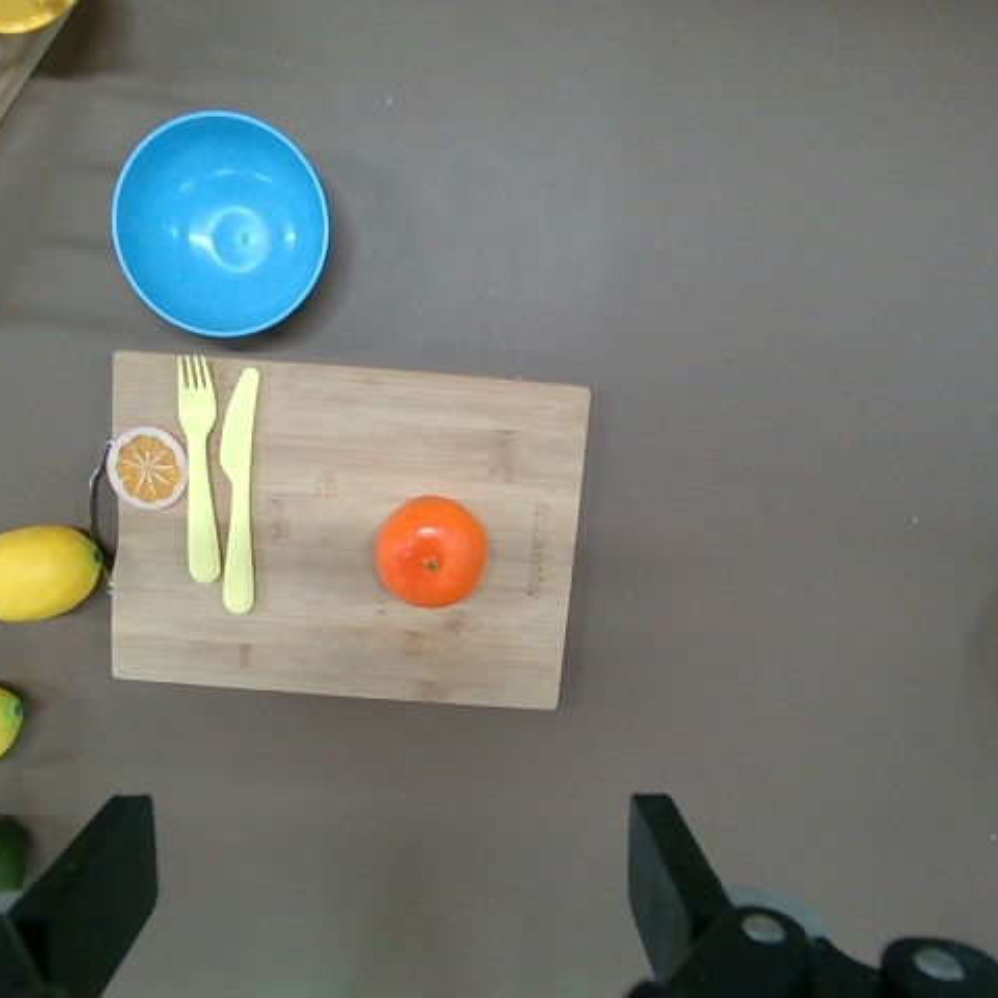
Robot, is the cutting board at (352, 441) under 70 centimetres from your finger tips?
yes

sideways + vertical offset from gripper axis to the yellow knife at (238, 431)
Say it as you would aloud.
left by thirteen centimetres, up by eight centimetres

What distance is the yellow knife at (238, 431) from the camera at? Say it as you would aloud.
fifty-six centimetres

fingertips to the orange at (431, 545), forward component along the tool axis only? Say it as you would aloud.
thirty-six centimetres

